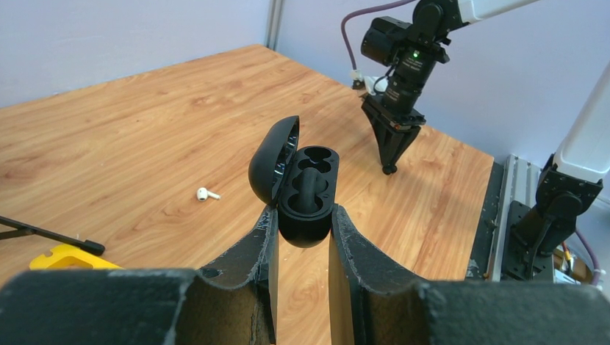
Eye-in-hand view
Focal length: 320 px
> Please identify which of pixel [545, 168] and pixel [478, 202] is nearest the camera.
pixel [545, 168]
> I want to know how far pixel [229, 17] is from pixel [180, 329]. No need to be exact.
87 centimeters
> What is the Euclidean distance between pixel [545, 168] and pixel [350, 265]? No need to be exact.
52 centimeters
